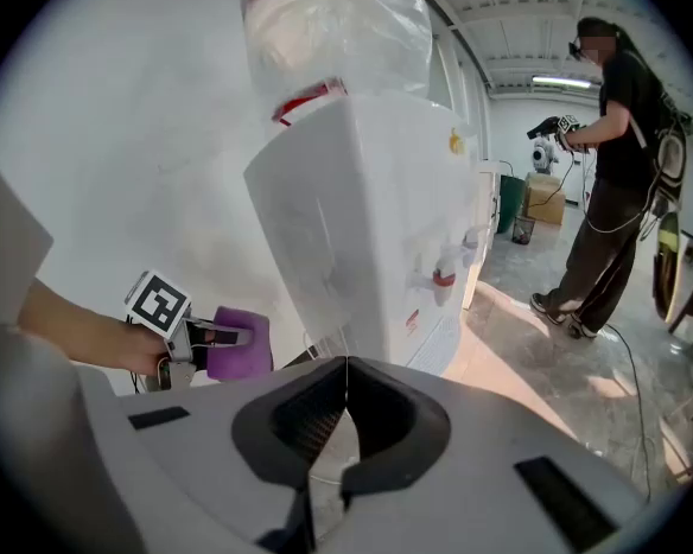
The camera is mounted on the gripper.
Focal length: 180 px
Given pixel (201, 204) and pixel (338, 123), return the one closer to the camera.
A: pixel (201, 204)
B: pixel (338, 123)
B
Given the cloth at (248, 361) and pixel (431, 160), return the one closer to the camera.
A: pixel (431, 160)
B: the cloth at (248, 361)
A
Given pixel (201, 221) and pixel (241, 277), return the one closer to the camera.
A: pixel (241, 277)
B: pixel (201, 221)
B
What's the distance to pixel (201, 242) from the camera position?
A: 716 millimetres
B: 421 millimetres
C: 248 millimetres
B
Looking at this photo, what's the depth of pixel (190, 234)?
A: 827 millimetres
B: 90 millimetres
C: 189 millimetres
D: 395 millimetres
D
Tell me how far it is between pixel (431, 160) and the cloth at (248, 361).
A: 368 millimetres
B: 835 millimetres
C: 554 millimetres
A
How far do you reckon pixel (201, 204) is from pixel (190, 234)?
A: 40 millimetres
B: 86 millimetres
B
